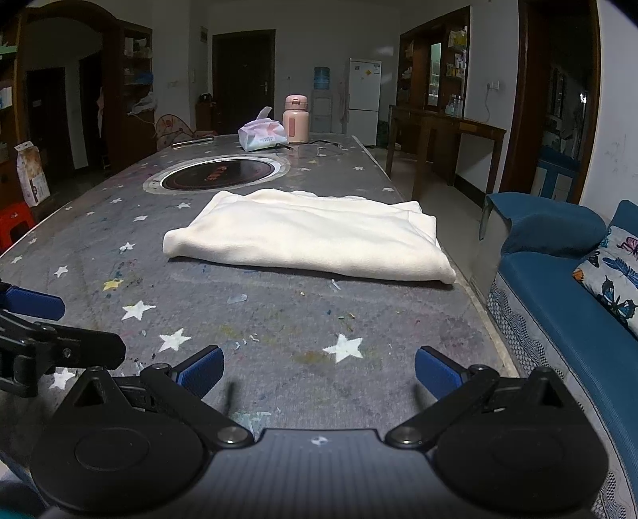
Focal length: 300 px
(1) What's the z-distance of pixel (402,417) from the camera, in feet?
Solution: ~0.5 feet.
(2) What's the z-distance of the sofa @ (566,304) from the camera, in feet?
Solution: ~2.4 feet.
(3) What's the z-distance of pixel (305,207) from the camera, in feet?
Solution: ~1.1 feet.
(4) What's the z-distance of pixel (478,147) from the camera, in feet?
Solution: ~7.5 feet.
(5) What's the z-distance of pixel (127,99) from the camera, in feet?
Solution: ~8.8 feet.
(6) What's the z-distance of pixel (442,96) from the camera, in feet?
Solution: ~9.7 feet.
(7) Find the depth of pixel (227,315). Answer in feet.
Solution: ~0.7 feet.
